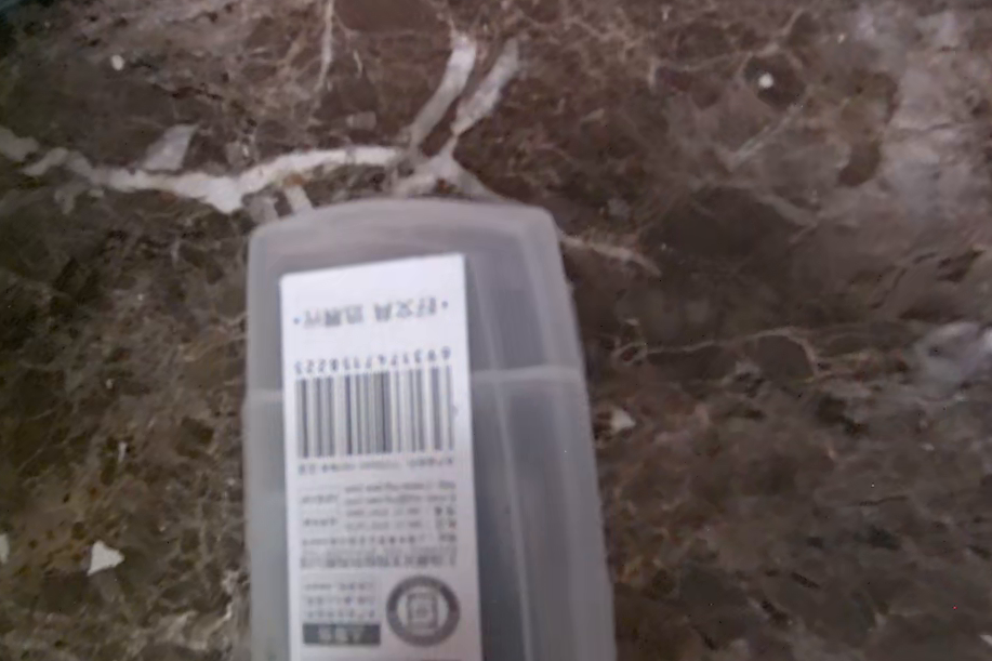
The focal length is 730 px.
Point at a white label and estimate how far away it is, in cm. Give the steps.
Pixel: (386, 624)
Edge pixels: (293, 650), (481, 643)
Span in the image = √((481 − 293)² + (650 − 643)²) = 188 px
True span ≈ 2.3 cm
Distance from the camera = focal length × true span / span in the image = 730 × 2.3 / 188 = 8.9 cm
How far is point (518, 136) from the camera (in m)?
0.139
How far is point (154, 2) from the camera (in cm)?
16.1
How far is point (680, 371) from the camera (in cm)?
13.0
